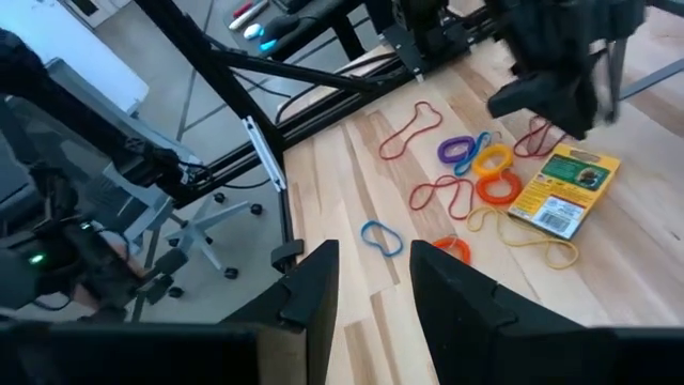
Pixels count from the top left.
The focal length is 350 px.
**Question:** How far does point x=507, y=212 sit from point x=623, y=179, in m? Reply in plain English.
**Answer:** Measured point to point, point x=623, y=179 and point x=507, y=212 are 0.125 metres apart.

**Question:** Which sits in front relative to the camera, point x=509, y=342 or point x=184, y=218? Reply in plain English.
**Answer:** For point x=509, y=342 versus point x=184, y=218, closer to the camera is point x=509, y=342.

**Question:** Where along the depth axis is point x=623, y=179, counting from the camera, in m? Reply in plain English.
**Answer:** From where the picture was taken, point x=623, y=179 is about 0.382 metres away.

**Question:** Camera distance of point x=216, y=318, in m? Reply in plain English.
**Answer:** Judging by eye, point x=216, y=318 is 1.604 metres from the camera.

**Question:** which of point x=308, y=241 and point x=507, y=212 does the camera see from farther away
Reply in plain English.
**Answer:** When point x=308, y=241 and point x=507, y=212 are compared by camera distance, the farther is point x=308, y=241.

**Question:** Point x=370, y=176 is less than 0.32 metres from camera, true? Yes or no?
**Answer:** No.

